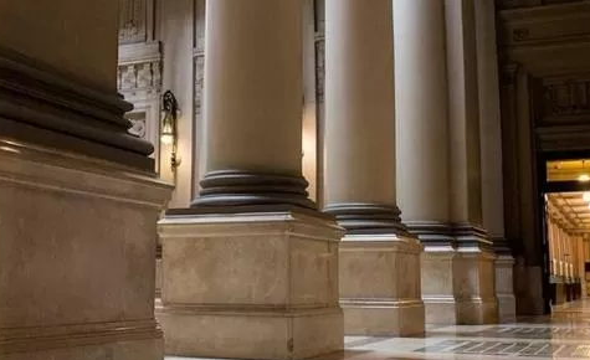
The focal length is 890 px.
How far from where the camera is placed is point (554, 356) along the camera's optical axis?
8293mm

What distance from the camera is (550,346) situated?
9513 millimetres

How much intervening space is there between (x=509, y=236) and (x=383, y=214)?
1008cm

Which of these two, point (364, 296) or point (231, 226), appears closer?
point (231, 226)

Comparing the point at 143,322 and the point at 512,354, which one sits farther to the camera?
the point at 512,354

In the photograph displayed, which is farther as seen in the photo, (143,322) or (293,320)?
(293,320)

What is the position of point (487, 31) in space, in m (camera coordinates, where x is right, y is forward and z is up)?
(4.44, 20.37, 3.42)

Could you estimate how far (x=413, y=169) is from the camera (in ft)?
46.3

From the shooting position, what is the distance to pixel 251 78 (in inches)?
311

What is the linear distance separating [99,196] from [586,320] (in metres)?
13.0

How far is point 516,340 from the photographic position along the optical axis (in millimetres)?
10440

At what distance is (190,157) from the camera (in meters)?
23.4

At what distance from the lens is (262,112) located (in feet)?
25.9

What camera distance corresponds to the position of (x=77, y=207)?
4416 millimetres

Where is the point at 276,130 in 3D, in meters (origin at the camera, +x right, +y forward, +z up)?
(-0.17, 7.95, 0.44)

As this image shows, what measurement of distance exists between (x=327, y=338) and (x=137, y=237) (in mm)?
3733

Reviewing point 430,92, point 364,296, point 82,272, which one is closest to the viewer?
point 82,272

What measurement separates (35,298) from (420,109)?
35.3 ft

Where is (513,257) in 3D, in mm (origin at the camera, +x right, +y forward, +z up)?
(4702, 19248, -1663)

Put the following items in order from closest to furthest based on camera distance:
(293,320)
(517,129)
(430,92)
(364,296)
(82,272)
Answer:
(82,272), (293,320), (364,296), (430,92), (517,129)

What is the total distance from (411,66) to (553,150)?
27.4 ft

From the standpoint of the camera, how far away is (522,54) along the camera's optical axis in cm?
2124

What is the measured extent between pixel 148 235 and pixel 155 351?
637mm
